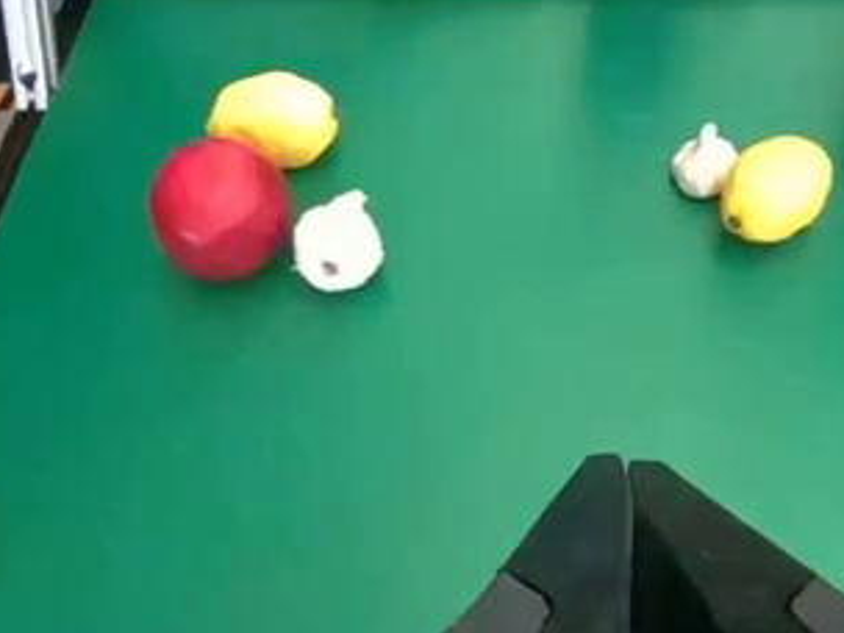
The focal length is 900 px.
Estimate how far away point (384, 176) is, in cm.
50.3
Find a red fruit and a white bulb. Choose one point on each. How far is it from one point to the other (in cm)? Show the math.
Red fruit: pixel (223, 201), depth ≈ 42.4 cm
White bulb: pixel (340, 254), depth ≈ 43.7 cm
Difference in the image plane ≈ 5.7 cm
Depth difference = 43.7 − 42.4 = 1.3 cm
Total distance = √(difference in the image plane² + depth difference²) = √(5.7² + 1.3²) = 5.8 cm
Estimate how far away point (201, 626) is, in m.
0.373
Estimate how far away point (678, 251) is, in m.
0.475
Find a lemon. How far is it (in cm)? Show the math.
Location: (778, 184)
Edges: (777, 137), (777, 242)
Span in the image = 242 − 137 = 105 px
Real span ≈ 5.3 cm
Depth = focal length × real span / span in the image = 900 × 5.3 / 105 = 45.4 cm
